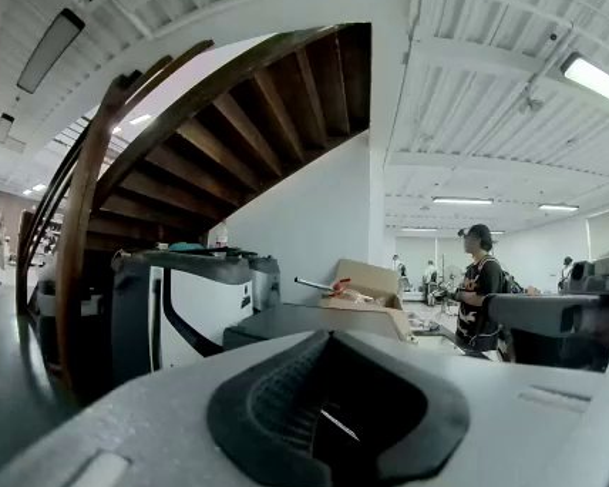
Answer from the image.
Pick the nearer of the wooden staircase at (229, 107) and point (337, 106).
The closer one is the wooden staircase at (229, 107).

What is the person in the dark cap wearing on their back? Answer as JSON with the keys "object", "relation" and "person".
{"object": "backpack", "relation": "on the back of", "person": "person in the dark cap"}

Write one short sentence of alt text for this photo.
A wide-angle view of a white-ceilinged workspace with a curved wooden staircase on the left and people standing on the right.

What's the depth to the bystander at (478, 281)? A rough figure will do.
Close to 1.1 m.

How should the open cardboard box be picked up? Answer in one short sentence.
Support it from underneath and keep it level, since its top is open and the things inside could fall out.

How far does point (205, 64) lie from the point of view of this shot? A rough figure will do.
About 1.1 m from the camera.

